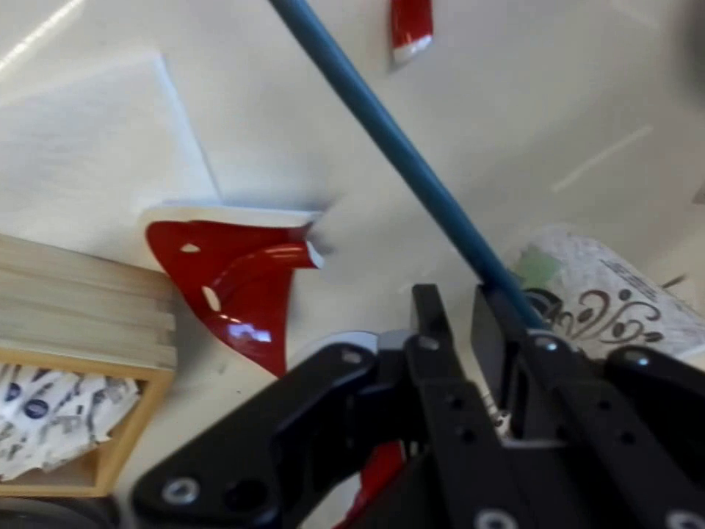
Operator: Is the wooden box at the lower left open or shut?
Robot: The wooden box is open.
Operator: What distance is there between the spot at pixel 509,479 and the tabletop near 529,95 in centimeters? Roughly is fine. Don't use digits.
Robot: twenty-two centimetres
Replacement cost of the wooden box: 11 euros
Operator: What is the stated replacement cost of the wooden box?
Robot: The stated replacement cost of the wooden box is 11 euros.
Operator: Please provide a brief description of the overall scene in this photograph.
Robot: A black gripper is positioned above a pale surface on which several items are scattered, including glossy broken-looking fragments and a wooden box holding small printed packets. A long, thin rod extends diagonally across the view, and an item with a swirling printed pattern lies to the right.
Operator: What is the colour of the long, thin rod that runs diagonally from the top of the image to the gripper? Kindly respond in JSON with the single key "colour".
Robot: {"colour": "blue"}
Operator: The spot at pixel 136,214 — depth in centimeters? Roughly is fine. Don't use digits.
Robot: twenty-three centimetres
Operator: Relative to the camera, is the tabletop near 529,95 nearer than the spot at pixel 547,506? True or false?
Robot: false
Operator: Estimate the camera's range to the spot at pixel 322,203. Measure in centimeters. Roughly is fine. Don't use digits.
Robot: twenty-six centimetres
